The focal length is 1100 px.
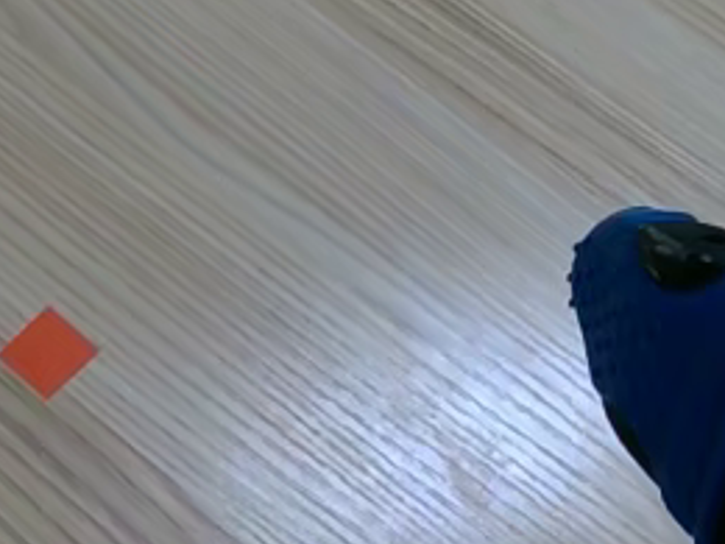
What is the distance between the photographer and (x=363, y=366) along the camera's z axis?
1.079ft

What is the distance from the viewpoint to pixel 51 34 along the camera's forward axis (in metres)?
0.342

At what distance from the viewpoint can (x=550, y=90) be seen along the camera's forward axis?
0.391 meters

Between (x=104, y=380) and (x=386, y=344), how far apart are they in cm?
8.5

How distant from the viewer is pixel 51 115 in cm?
33.1

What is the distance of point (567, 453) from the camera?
13.28 inches

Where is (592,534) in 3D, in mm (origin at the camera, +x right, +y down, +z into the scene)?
(65, 76, 330)

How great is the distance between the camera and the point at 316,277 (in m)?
0.336

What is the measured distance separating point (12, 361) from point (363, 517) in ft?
0.352

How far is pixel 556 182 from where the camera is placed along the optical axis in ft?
1.234

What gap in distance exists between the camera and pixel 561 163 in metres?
0.380

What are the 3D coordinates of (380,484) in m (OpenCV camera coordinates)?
(0.004, 0.060, 0.316)

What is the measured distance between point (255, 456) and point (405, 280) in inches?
2.95

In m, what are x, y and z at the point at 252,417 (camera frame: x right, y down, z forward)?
(-0.032, 0.041, 0.312)

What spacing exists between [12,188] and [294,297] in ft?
0.298

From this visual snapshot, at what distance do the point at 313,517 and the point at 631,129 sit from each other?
0.183 meters

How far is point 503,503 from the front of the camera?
0.325 metres
